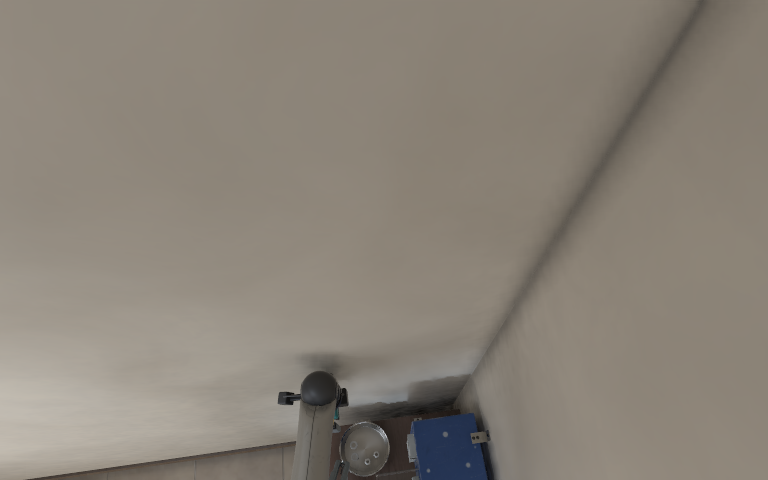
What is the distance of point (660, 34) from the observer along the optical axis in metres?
0.319

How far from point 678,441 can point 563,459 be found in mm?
308

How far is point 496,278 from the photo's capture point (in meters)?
0.680

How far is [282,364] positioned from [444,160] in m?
0.668

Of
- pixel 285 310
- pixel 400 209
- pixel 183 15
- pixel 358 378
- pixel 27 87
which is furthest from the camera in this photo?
pixel 358 378

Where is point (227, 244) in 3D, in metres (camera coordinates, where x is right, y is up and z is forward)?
(-0.162, -0.005, 0.494)

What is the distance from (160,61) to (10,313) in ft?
1.535

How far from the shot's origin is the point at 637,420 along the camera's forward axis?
1.466ft

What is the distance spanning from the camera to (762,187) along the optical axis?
0.273 metres

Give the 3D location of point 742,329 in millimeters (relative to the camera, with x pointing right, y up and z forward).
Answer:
(227, -57, 302)

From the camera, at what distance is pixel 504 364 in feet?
3.019

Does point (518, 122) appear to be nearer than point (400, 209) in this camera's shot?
Yes

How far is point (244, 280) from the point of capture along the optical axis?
57.6 centimetres

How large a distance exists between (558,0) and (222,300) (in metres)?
0.512

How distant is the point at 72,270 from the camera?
1.640 ft

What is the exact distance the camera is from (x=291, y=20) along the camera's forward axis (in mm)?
274

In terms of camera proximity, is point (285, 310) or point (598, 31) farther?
point (285, 310)

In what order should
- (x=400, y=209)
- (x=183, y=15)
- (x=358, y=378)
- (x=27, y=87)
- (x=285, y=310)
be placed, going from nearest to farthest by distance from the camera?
1. (x=183, y=15)
2. (x=27, y=87)
3. (x=400, y=209)
4. (x=285, y=310)
5. (x=358, y=378)

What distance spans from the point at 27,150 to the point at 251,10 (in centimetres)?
20.4

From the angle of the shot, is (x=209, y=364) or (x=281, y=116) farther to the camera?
(x=209, y=364)

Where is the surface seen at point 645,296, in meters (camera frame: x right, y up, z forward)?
(0.223, -0.048, 0.407)

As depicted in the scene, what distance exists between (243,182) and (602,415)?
0.446 metres

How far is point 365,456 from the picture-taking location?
4.714 feet
